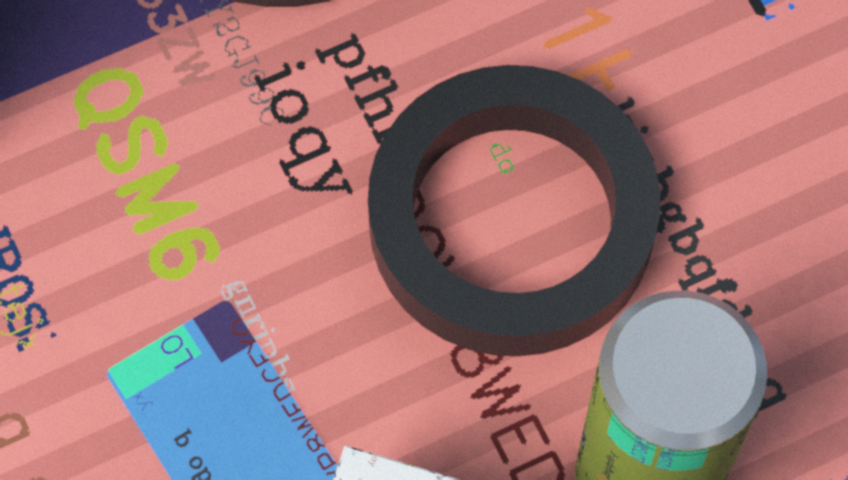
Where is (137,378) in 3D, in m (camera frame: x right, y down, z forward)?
(-0.107, 0.052, 0.878)

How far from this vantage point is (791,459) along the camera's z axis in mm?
867

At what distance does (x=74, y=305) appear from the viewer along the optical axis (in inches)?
34.99

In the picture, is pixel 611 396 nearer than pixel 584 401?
Yes

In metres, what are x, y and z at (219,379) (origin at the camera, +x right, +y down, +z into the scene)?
(-0.076, 0.052, 0.877)

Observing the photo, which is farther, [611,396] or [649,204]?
[649,204]

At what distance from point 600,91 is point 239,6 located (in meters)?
0.147

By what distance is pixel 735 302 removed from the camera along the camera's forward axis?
890mm

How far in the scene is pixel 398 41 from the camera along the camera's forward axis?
0.929 m

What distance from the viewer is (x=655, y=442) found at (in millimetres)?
734

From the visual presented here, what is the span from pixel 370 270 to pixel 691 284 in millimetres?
122

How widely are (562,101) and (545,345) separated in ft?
0.309

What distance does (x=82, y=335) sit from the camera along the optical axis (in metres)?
0.885

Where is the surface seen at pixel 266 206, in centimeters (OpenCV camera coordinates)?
(-6.0, -1.3, 90.4)

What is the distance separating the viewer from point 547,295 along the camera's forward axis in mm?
865

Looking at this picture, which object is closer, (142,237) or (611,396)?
(611,396)

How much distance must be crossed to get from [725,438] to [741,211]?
18.6 centimetres

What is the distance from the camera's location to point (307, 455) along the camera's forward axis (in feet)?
2.844

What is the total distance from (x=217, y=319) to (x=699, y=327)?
0.713ft

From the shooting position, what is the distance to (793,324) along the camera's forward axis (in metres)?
0.886

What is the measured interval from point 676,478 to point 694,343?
0.165 feet
